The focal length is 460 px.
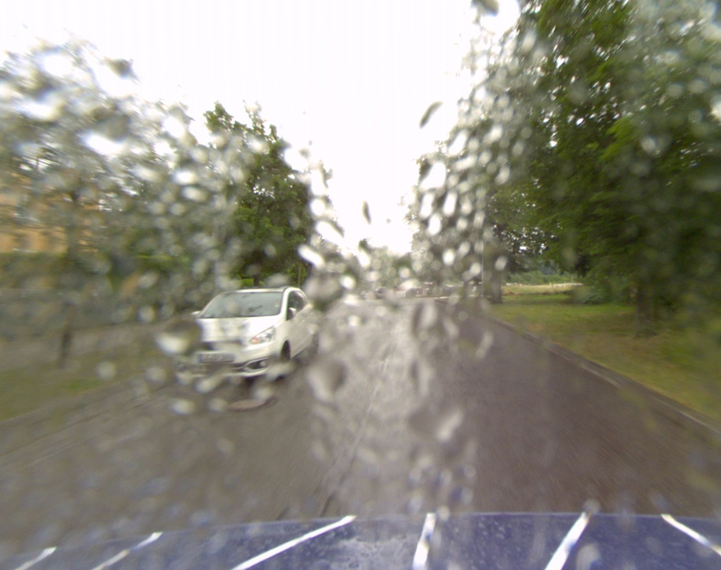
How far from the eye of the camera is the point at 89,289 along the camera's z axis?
17.3 m

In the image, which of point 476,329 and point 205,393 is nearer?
point 205,393

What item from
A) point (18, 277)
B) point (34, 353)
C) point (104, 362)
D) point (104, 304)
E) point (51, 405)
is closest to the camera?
point (51, 405)

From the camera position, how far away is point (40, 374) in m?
8.32

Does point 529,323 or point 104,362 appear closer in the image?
point 104,362

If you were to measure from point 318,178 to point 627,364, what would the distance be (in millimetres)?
10339

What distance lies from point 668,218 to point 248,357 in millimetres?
7103

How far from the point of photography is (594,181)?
24.5 ft

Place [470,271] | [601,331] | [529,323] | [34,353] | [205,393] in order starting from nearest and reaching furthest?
[205,393] < [601,331] < [34,353] < [529,323] < [470,271]

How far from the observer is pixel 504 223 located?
20057 mm

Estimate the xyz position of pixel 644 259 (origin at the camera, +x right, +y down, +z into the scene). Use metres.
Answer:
(5.27, -0.46, 7.68)

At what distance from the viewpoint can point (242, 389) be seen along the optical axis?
765 cm

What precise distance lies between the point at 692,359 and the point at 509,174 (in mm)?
6246

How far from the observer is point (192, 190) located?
7690 millimetres

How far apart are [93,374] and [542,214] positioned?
9.76 metres

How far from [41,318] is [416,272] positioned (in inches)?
1473

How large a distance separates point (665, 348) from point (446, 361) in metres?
3.93

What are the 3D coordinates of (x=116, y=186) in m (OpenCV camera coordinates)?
(-3.48, -1.46, 7.47)

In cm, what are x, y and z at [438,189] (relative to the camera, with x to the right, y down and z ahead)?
(410, -471, 2236)

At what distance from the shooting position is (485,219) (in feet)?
74.0

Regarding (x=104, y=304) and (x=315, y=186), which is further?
(x=104, y=304)

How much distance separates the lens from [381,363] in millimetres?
9112

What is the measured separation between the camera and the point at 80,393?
22.8 ft
